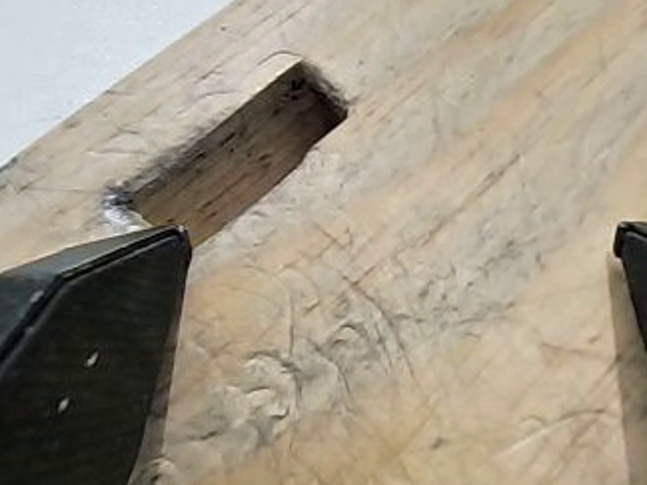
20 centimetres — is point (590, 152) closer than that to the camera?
Yes.
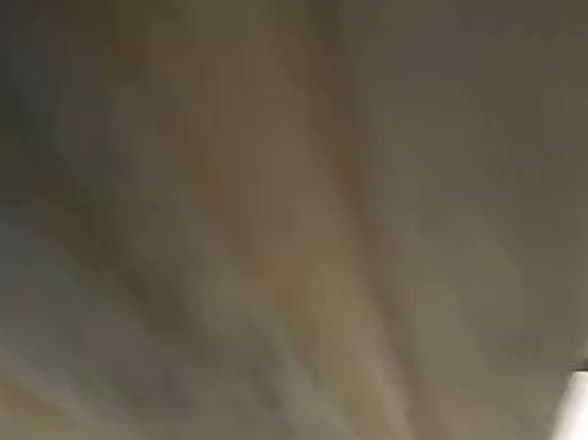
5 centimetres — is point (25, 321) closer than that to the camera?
No.
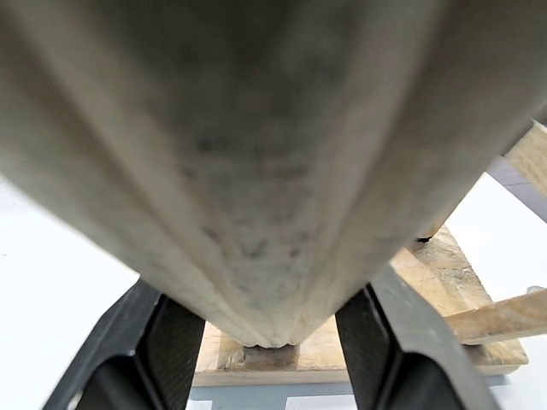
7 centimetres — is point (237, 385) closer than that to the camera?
No.
